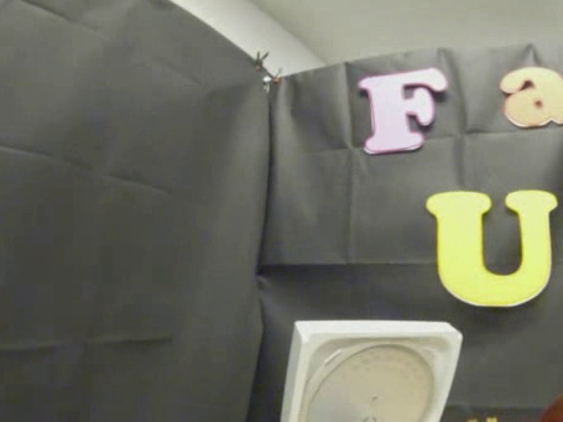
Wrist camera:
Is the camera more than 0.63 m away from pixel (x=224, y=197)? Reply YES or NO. YES
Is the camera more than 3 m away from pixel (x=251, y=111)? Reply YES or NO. NO
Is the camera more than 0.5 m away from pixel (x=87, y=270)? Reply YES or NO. YES
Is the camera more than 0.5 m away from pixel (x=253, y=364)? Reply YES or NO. YES
